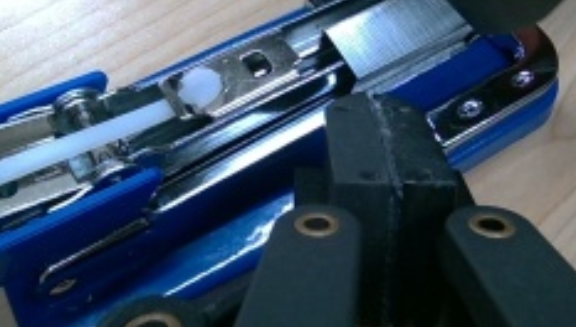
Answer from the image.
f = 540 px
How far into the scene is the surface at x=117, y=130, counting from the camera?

About 9.0 centimetres from the camera.

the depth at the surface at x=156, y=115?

It's 9.4 centimetres away.

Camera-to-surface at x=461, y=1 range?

Roughly 9.4 centimetres from the viewpoint.

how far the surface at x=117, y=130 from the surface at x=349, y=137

Roughly 3.9 centimetres in a straight line.

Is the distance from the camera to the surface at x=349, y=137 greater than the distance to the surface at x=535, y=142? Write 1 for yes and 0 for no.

0

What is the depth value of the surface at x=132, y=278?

Looks like 9.7 centimetres.

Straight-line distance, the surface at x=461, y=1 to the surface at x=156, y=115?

I get 5.8 centimetres.

